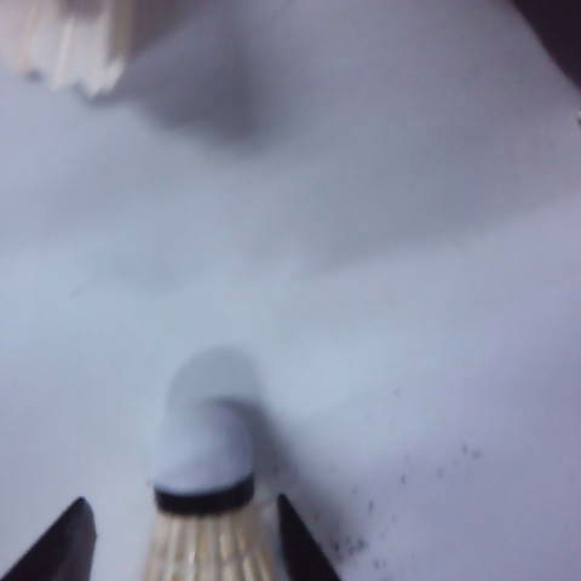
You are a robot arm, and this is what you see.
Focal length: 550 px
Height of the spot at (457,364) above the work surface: 0 mm
